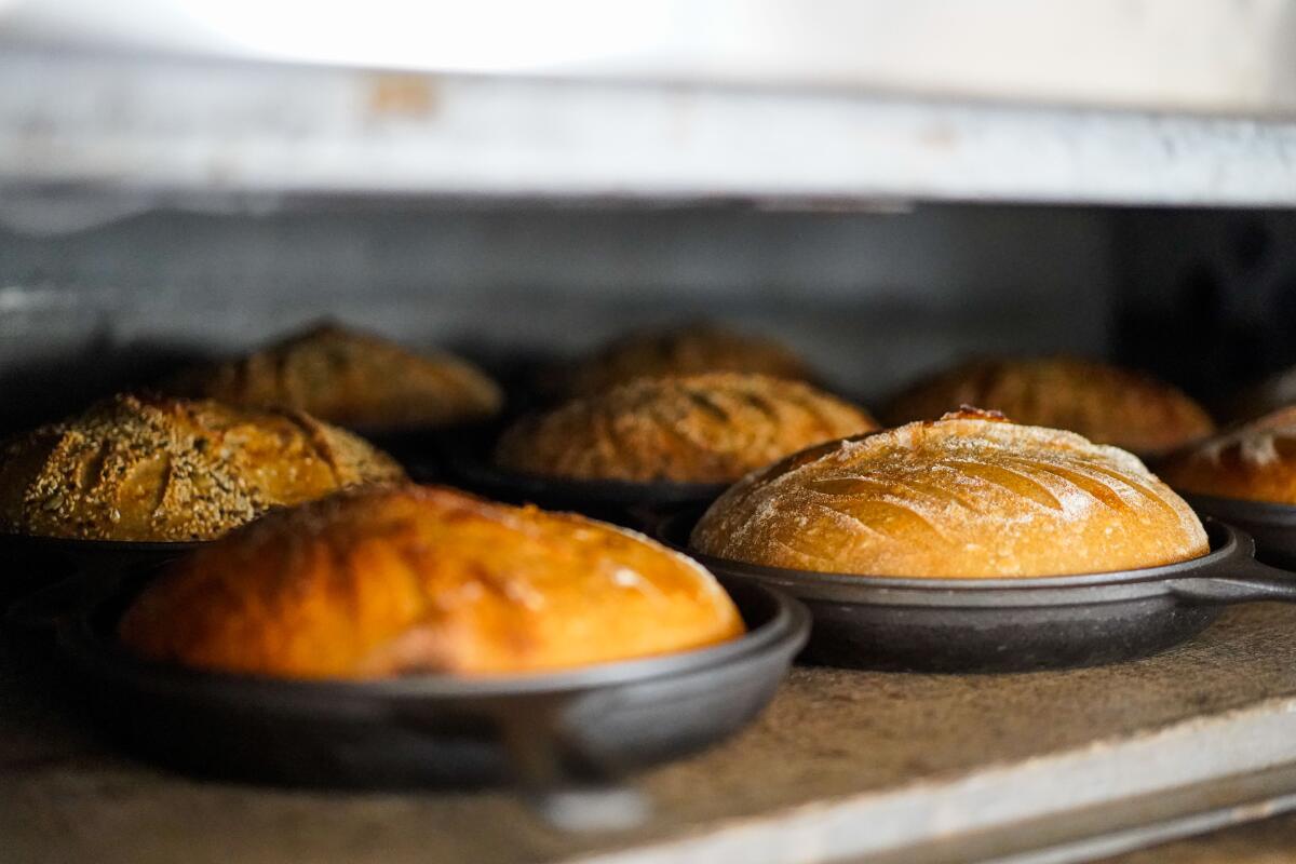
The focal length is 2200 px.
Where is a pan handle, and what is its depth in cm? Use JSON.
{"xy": [566, 778], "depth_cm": 75.6}
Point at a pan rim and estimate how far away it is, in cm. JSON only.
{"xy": [436, 687], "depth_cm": 72.9}
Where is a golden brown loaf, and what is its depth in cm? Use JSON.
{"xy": [426, 591], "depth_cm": 76.9}
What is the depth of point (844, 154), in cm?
79.2
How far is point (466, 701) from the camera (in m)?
0.724
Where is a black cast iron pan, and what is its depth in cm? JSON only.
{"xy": [436, 709], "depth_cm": 72.8}
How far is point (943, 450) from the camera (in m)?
0.993
